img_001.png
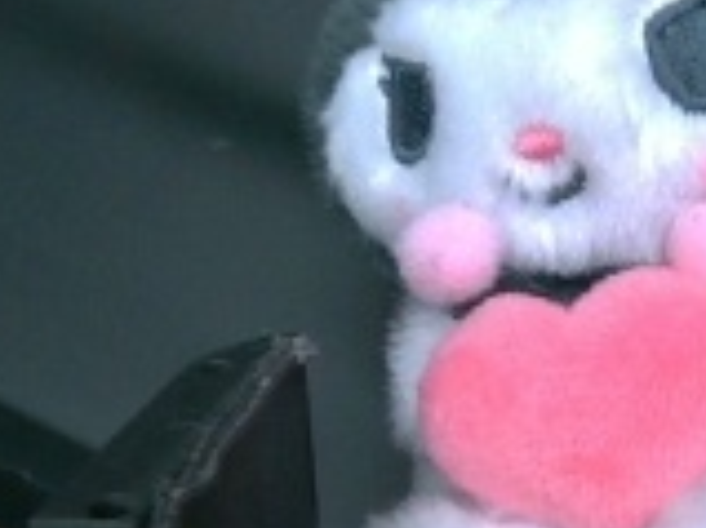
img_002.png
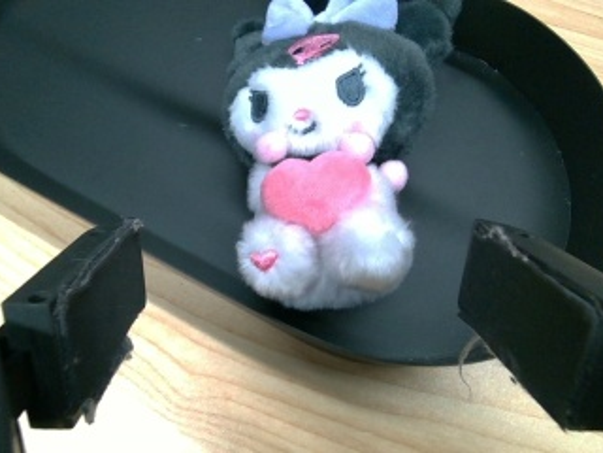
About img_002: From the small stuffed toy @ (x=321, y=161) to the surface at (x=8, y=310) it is 0.084 meters.
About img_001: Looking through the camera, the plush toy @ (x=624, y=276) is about 0.088 meters away.
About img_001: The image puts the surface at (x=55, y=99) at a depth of 0.166 meters.
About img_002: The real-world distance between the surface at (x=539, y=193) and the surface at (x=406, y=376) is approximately 0.093 meters.
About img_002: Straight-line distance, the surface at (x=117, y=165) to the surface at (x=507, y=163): 0.166 meters.
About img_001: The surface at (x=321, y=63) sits 0.116 meters from the camera.
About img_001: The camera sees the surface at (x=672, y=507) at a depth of 0.076 meters.
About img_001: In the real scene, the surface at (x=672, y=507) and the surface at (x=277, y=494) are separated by 0.037 meters, point to point.
